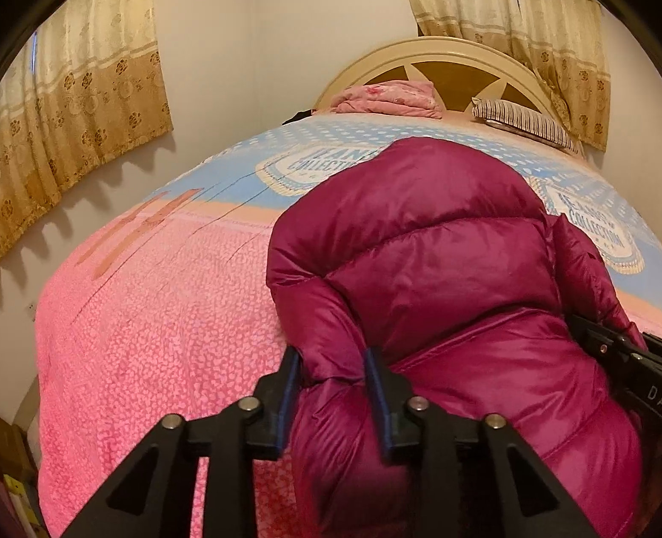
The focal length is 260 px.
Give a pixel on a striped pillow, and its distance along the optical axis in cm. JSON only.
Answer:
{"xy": [524, 121], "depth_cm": 93.0}

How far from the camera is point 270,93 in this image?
1746mm

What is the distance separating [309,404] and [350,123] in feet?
3.36

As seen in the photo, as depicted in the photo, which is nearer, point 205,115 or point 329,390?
point 329,390

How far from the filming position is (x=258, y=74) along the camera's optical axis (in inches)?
63.95

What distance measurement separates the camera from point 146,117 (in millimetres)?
948

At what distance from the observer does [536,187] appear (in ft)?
1.37

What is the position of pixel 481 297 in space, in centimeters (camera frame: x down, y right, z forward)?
(1.3, 7.3, 11.1)

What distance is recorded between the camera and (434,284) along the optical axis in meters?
0.12

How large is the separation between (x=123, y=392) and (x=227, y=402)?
0.351 ft

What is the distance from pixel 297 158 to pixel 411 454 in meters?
0.59

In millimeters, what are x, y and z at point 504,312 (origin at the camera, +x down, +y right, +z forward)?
(20, 88, 110)

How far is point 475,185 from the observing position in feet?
0.38

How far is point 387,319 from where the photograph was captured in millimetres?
124

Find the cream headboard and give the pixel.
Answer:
(435, 52)

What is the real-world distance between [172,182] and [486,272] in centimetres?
72.0

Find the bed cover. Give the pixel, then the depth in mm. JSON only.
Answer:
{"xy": [158, 333], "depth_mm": 199}

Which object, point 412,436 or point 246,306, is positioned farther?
point 246,306

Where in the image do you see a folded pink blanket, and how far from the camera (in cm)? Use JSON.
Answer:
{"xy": [392, 97], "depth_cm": 109.0}

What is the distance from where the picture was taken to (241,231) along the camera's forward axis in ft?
1.06
